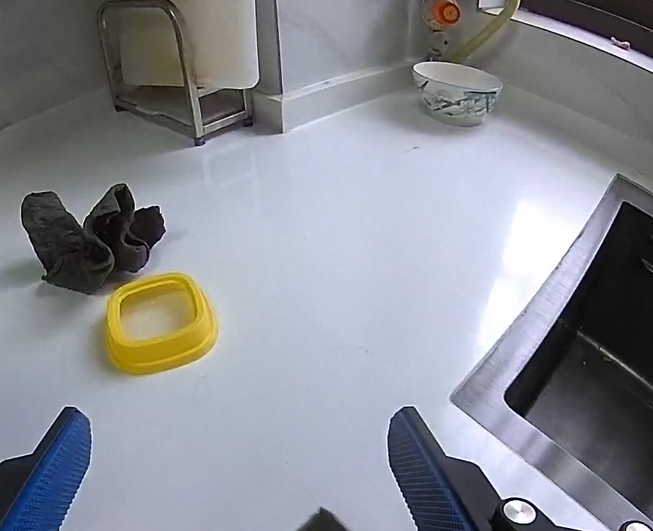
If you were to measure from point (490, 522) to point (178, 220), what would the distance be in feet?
1.15

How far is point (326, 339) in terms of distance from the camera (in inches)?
11.03

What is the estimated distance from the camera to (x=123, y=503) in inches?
7.38

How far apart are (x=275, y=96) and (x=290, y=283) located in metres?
0.28

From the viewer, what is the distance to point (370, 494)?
204 mm

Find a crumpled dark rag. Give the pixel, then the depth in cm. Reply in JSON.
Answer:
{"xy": [86, 239], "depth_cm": 27.1}

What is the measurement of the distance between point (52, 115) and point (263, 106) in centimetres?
29.9

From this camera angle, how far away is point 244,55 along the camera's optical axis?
393mm

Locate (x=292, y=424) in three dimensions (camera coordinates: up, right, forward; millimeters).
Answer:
(-83, -16, 232)

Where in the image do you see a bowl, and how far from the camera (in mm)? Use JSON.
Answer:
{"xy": [458, 93], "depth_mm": 506}

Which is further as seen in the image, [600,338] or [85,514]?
[600,338]

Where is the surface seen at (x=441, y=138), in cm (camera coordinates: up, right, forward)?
(14.9, 13.9, 52.1)

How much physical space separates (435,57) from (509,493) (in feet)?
1.94

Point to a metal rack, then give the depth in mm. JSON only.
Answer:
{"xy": [174, 70], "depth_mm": 461}

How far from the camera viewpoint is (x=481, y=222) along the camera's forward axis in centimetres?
38.9

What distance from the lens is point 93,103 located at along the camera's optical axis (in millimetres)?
570

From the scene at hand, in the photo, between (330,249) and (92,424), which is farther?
(330,249)

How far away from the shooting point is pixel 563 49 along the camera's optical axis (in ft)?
1.73

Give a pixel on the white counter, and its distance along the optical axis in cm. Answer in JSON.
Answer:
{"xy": [312, 282], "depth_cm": 31.9}

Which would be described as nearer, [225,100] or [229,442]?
[229,442]

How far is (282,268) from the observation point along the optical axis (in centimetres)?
32.9

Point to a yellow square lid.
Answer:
(161, 322)
